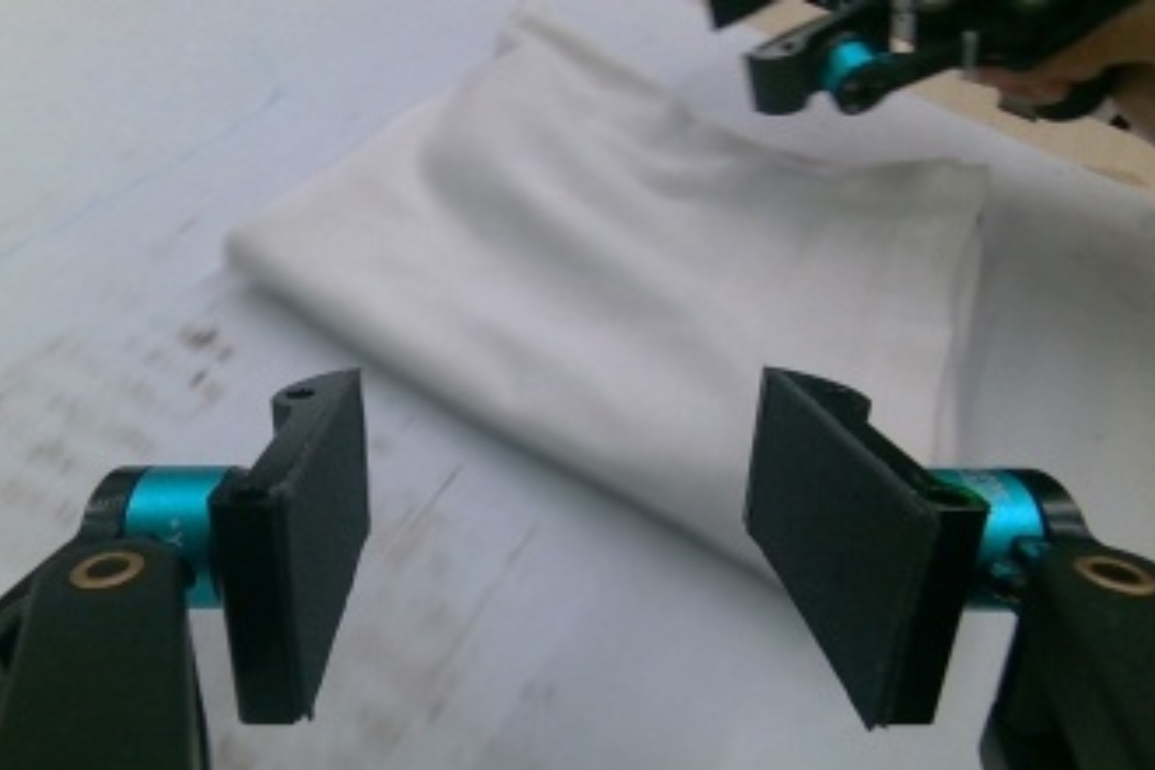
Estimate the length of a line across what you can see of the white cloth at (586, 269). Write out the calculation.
Real size ≈ 19.6 cm
Endpoints: (321, 179), (947, 392)
Size in pixels = √((947 − 321)² + (392 − 179)²) = 661 px
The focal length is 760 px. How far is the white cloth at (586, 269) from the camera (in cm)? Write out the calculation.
Depth = focal length × real size ÷ size in pixels = 760 × 19.6 ÷ 661 = 22.5 cm
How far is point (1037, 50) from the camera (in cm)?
21.2
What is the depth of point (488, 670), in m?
0.157
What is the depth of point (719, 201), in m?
0.254
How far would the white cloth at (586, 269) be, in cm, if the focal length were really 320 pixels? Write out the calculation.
Depth = focal length × real size ÷ size in pixels = 320 × 19.6 ÷ 661 = 9.5 cm
